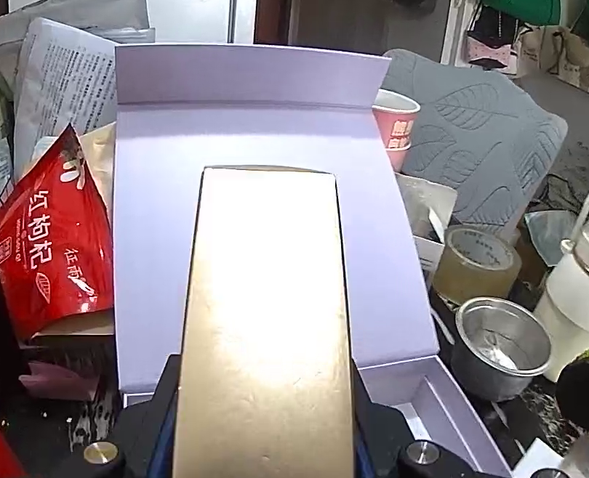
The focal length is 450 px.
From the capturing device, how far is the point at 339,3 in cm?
282.8

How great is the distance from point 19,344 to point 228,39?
76.6 centimetres

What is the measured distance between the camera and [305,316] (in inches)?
3.67

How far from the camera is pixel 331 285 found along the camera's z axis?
0.322 ft

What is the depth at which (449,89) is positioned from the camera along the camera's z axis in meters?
0.74

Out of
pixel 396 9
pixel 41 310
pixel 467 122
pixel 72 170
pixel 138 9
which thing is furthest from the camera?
pixel 396 9

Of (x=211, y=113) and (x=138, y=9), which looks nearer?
(x=211, y=113)

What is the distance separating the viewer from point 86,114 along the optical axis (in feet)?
1.21

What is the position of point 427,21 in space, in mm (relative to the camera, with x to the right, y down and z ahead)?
(648, -1027, 1874)

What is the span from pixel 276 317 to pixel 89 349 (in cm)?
23.2

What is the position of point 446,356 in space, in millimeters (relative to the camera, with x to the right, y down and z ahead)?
(142, 107, 387)

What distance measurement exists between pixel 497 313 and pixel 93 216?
1.157 ft

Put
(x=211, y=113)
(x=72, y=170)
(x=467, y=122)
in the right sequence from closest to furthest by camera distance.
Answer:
1. (x=72, y=170)
2. (x=211, y=113)
3. (x=467, y=122)

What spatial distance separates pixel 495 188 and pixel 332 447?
0.61 metres

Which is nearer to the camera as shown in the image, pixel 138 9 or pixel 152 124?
pixel 152 124

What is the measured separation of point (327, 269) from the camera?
100mm

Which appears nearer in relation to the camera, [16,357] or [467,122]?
[16,357]

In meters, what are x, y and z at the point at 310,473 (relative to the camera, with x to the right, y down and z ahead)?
(0.004, 0.044, 0.076)

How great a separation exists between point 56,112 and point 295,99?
227 mm

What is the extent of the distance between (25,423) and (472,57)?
6.348ft

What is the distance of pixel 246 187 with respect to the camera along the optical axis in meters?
0.11

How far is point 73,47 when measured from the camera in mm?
353

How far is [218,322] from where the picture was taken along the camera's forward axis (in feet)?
0.30
